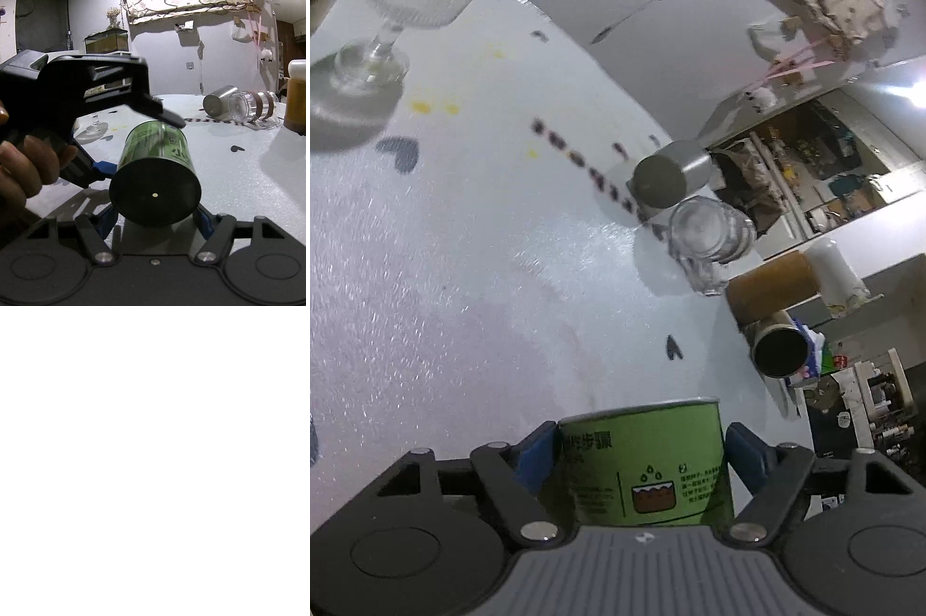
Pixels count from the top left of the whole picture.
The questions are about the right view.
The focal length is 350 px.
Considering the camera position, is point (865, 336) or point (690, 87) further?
point (865, 336)

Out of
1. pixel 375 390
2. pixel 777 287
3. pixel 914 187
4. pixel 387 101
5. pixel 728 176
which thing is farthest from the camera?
pixel 914 187

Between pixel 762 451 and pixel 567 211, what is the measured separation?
207 mm

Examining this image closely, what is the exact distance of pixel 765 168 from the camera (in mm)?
2490

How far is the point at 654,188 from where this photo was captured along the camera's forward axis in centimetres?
34.5

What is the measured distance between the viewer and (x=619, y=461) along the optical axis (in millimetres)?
113

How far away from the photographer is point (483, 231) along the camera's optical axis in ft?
0.588

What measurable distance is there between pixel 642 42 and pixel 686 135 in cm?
38.1

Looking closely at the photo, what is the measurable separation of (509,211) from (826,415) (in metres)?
1.691

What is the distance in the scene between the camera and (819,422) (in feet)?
4.646

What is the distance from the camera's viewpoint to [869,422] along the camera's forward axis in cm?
126.3

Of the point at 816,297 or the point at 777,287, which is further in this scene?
the point at 816,297

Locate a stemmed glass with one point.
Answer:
(370, 66)

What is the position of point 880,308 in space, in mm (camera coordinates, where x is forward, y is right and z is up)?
(1643, 1512, 41)

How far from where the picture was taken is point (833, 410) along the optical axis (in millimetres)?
1396

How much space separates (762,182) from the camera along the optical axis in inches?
47.99

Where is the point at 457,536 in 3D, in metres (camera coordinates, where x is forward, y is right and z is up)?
(0.052, -0.032, -0.042)

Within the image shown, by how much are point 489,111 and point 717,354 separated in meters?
0.311
